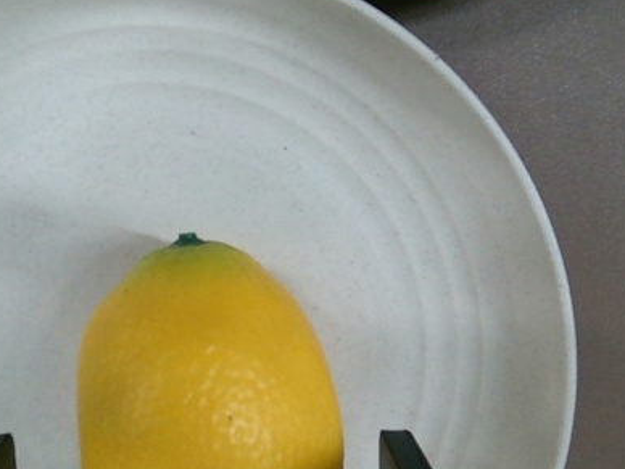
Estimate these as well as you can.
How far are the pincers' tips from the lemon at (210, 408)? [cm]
4.1

